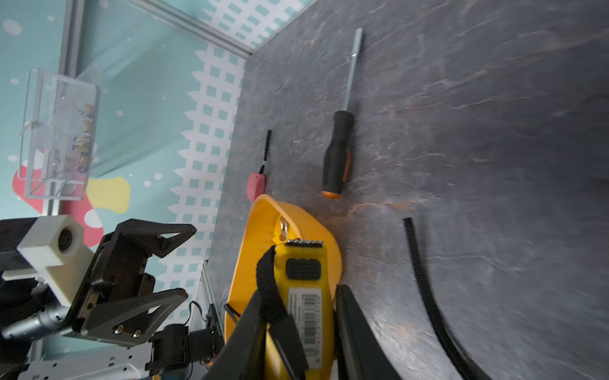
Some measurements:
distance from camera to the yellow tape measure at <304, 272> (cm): 9
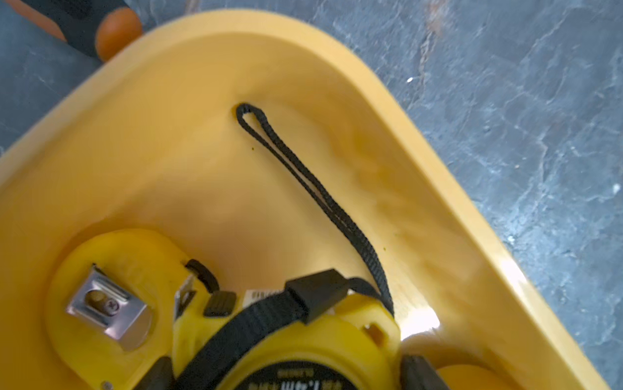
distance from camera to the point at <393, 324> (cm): 9
